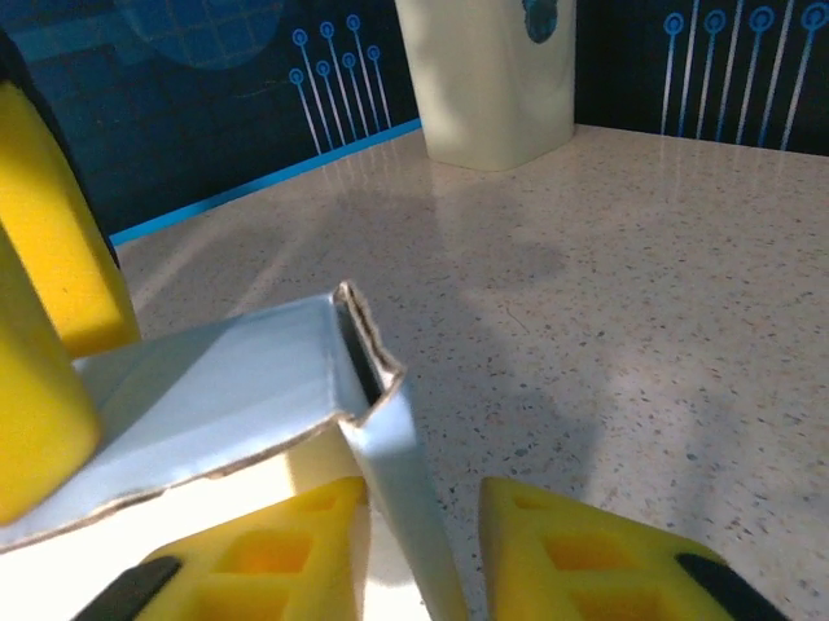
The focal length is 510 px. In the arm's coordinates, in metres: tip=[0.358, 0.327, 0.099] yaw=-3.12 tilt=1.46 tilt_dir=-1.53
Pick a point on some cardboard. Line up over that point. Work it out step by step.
Cardboard: pixel (292, 434)
Where the gripper would land: below the picture
Offset right in the picture ≈ -0.008 m
Offset up in the picture ≈ -0.020 m (measured parallel to the ground, though from here the point appears above the landing spot)
Picture right, in the arm's axes = (cos(yaw), sin(yaw)) = (cos(-3.12), sin(-3.12)) = (-1.000, -0.022)
Picture up, in the arm's axes = (-sin(yaw), cos(yaw)) = (0.022, -1.000)
Move = offset right × picture right + offset up × picture up = -0.008 × (-1.000, -0.022) + (-0.020) × (0.022, -1.000) = (0.008, 0.020) m
Target = tip + move = (0.358, 0.327) + (0.008, 0.020) = (0.366, 0.347) m
Length of the move = √(0.008² + 0.020²) = 0.022 m
Lined up already (within 0.02 m)? 0.022 ≥ 0.02, so no
